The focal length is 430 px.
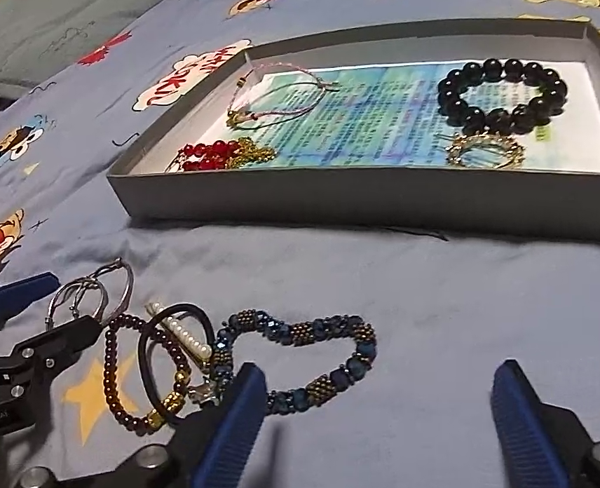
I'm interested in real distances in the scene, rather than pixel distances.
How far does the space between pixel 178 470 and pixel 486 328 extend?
108mm

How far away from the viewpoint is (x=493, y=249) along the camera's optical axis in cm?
15.7

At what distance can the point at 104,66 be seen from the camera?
61.0 cm

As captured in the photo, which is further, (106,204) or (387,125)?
(106,204)

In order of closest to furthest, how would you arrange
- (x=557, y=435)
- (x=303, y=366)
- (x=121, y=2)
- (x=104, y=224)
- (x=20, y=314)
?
(x=557, y=435), (x=303, y=366), (x=20, y=314), (x=104, y=224), (x=121, y=2)

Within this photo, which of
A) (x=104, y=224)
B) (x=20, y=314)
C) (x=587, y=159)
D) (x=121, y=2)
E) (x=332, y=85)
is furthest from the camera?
(x=121, y=2)

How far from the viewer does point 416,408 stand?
4.92 inches

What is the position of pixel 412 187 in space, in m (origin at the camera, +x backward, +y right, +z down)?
(-0.165, 0.044, -0.023)

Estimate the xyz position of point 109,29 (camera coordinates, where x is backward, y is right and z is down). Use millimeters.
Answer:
(-790, -431, -461)

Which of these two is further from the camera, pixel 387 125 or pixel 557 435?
pixel 387 125

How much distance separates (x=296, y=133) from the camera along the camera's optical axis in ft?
0.922

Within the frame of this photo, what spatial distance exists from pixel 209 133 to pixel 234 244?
5.84 inches

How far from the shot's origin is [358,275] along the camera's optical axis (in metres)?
0.174

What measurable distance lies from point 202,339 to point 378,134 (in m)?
0.154

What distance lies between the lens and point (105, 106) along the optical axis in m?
0.470

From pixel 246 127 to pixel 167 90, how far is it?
17.9 cm

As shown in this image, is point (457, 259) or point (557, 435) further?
point (457, 259)

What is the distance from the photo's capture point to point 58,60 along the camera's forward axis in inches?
27.22

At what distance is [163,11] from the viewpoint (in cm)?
80.1

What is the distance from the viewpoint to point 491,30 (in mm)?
265

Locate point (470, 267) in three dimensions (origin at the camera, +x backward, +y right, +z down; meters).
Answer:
(-0.155, 0.065, 0.009)

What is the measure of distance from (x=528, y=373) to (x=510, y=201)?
6.7 centimetres

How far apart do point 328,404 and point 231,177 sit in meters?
0.116
